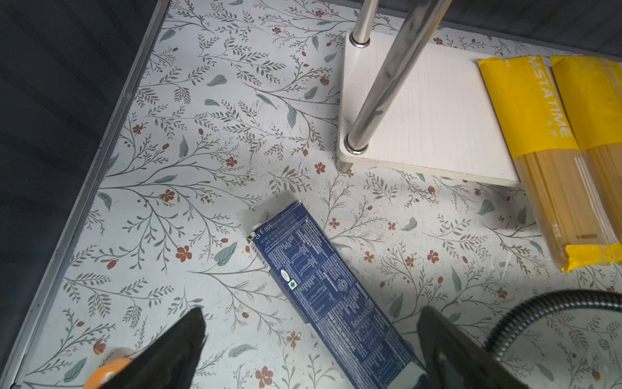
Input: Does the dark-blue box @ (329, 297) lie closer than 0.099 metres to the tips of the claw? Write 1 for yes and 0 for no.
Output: 0
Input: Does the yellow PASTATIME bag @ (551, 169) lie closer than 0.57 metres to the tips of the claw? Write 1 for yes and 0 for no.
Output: 1
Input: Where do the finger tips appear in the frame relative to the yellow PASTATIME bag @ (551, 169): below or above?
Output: below
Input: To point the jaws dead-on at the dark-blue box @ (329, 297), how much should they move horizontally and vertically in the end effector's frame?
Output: right by 0.022 metres / down by 0.120 metres
